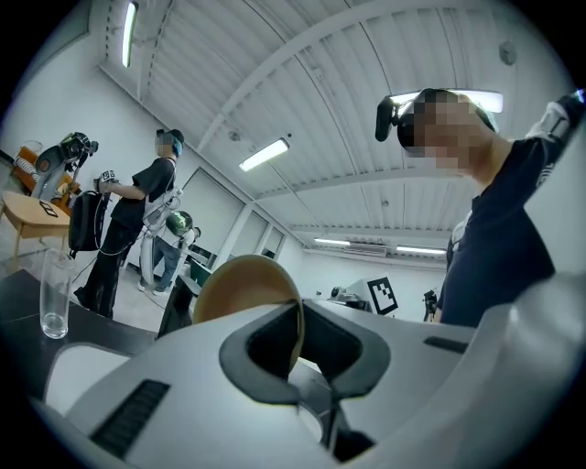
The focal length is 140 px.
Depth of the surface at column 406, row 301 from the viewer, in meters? Maybe 3.09 metres.
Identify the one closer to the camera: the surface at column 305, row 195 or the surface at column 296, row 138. The surface at column 296, row 138.
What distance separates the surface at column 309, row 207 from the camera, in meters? Roughly 3.44 metres from the viewpoint.
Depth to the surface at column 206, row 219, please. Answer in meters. Close to 3.03 metres.
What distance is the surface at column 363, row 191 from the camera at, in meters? Approximately 2.29 metres.
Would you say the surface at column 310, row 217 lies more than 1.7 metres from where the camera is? yes
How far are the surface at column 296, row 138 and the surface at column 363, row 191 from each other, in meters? That's roughly 1.47 metres.
